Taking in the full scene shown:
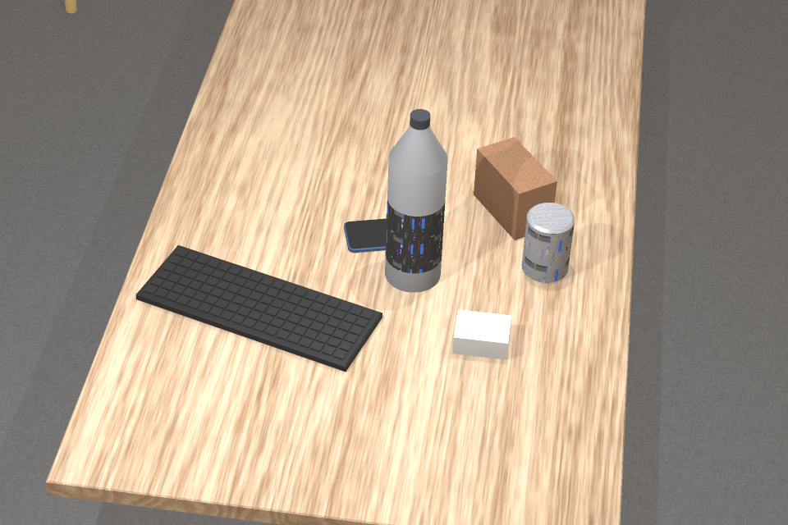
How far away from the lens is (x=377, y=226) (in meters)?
2.694

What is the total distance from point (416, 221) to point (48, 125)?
5.396ft

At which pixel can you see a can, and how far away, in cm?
(547, 242), 255.6 cm

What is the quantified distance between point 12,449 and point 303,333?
0.898 metres

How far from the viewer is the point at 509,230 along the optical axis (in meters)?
2.696

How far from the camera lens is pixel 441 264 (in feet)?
8.550

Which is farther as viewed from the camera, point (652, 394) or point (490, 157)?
point (652, 394)

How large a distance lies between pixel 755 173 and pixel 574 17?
33.14 inches

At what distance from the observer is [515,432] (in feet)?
7.793

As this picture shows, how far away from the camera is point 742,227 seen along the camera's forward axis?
367.5 centimetres

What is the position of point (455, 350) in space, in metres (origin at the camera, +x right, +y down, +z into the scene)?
(0.092, 0.132, 2.486)

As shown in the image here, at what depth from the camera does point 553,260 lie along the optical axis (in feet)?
8.466

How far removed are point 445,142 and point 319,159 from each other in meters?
0.223

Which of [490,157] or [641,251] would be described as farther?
[641,251]

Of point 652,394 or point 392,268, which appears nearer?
point 392,268

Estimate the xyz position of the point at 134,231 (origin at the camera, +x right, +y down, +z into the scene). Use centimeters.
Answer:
(-56.4, -6.7, 360.7)

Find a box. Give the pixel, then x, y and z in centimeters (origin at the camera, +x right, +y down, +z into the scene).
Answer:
(511, 184), at (18.7, -12.5, 264.2)

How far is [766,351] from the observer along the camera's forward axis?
3383 mm

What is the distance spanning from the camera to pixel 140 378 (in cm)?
243.5
